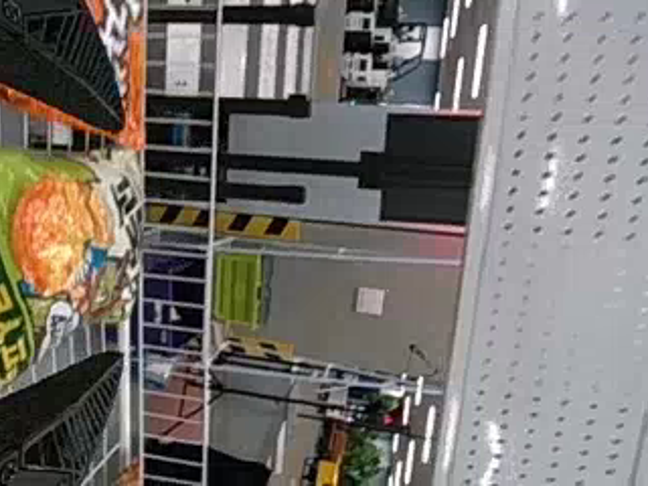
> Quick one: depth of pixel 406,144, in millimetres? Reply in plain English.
In this image, the depth of pixel 406,144 is roughly 1354 mm.
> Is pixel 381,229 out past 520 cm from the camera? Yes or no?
No.
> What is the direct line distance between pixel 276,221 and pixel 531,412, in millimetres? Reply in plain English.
A string stretched from pixel 276,221 to pixel 531,412 would measure 1816 mm.
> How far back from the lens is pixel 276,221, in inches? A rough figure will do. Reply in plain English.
Pixel 276,221 appears at a camera distance of 85 in.
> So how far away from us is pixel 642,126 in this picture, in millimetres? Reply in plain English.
The camera sees pixel 642,126 at a depth of 374 mm.
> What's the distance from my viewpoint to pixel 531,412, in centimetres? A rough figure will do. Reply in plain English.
The camera is separated from pixel 531,412 by 42 cm.
